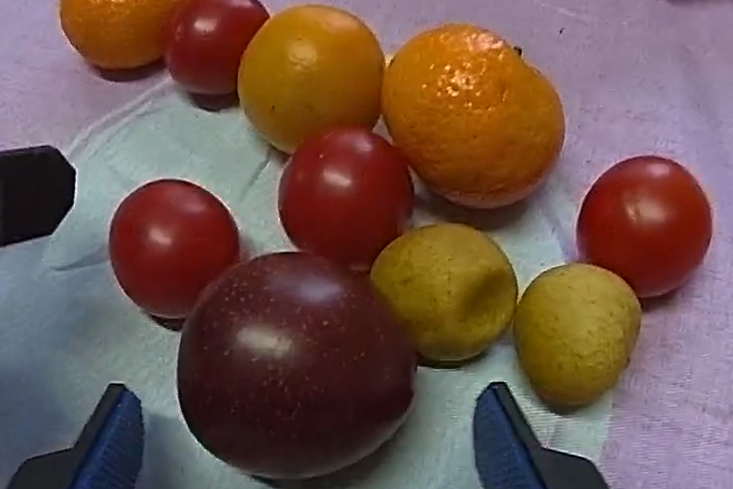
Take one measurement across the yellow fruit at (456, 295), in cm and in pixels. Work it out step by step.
Actual size ≈ 2.7 cm
Opposite edges: (411, 230), (489, 344)
Size in the image = √((489 − 411)² + (344 − 230)²) = 138 px
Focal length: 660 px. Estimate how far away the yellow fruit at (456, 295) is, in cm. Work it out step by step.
Depth = focal length × actual size ÷ size in the image = 660 × 2.7 ÷ 138 = 12.9 cm
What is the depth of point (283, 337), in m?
0.101
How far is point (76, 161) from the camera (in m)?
0.178
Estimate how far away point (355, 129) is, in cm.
14.0
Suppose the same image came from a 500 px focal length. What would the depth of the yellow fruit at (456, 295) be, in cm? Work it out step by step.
Depth = focal length × actual size ÷ size in the image = 500 × 2.7 ÷ 138 = 9.8 cm
